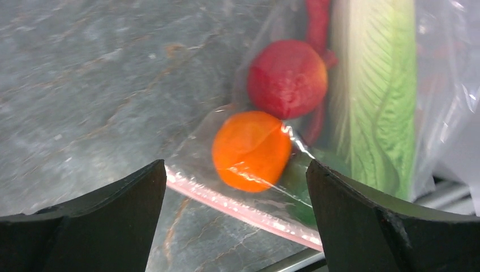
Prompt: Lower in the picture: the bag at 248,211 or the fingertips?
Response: the bag at 248,211

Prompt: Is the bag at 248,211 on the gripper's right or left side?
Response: right

